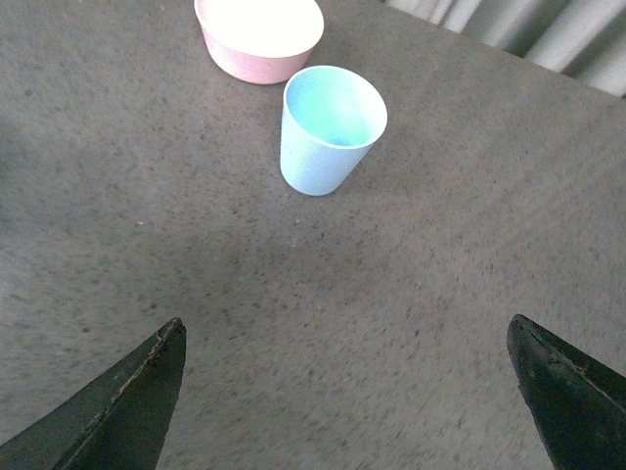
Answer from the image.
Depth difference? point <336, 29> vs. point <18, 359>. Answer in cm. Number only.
21.4
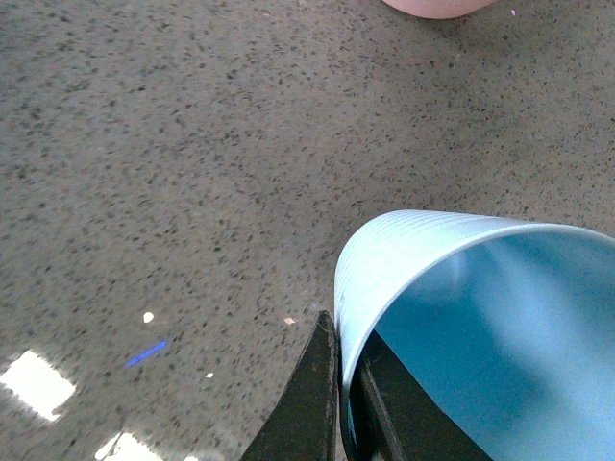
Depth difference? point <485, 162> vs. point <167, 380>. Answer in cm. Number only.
3.6
